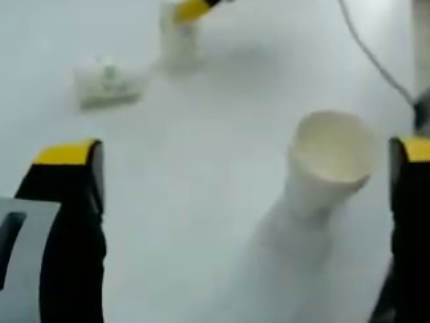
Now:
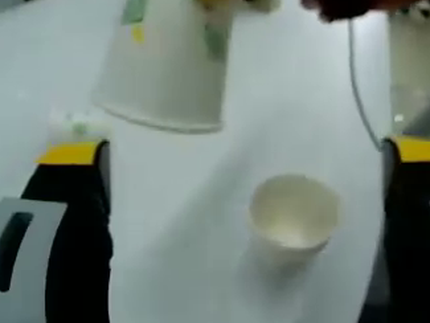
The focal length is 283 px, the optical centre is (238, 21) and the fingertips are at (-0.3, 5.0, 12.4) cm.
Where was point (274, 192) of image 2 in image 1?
[315, 126]
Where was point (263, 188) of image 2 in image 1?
[305, 122]
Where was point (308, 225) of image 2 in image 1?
[348, 160]
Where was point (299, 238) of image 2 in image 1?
[340, 173]
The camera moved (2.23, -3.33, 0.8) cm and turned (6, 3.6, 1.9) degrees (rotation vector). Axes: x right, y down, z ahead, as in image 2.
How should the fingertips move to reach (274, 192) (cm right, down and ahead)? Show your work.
In image 1: (315, 126)
Lens distortion: too large to triangulate
Estimated depth: about 19.8 cm
Right of the camera: about 2.9 cm
Down from the camera: about 13.8 cm
Offset = (right, down, depth) - fingertips = (2.9, 13.8, 19.8) - (-0.3, 5.0, 12.4) = (3.2, 8.8, 7.4) cm
Is that point where the fingertips would close? no
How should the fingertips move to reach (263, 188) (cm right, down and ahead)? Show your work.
In image 1: (305, 122)
Lens distortion: too large to triangulate
Estimated depth: about 20.0 cm
Right of the camera: about 2.0 cm
Down from the camera: about 13.5 cm
Offset = (right, down, depth) - fingertips = (2.0, 13.5, 20.0) - (-0.3, 5.0, 12.4) = (2.3, 8.5, 7.6) cm
Is that point where the fingertips would close? no
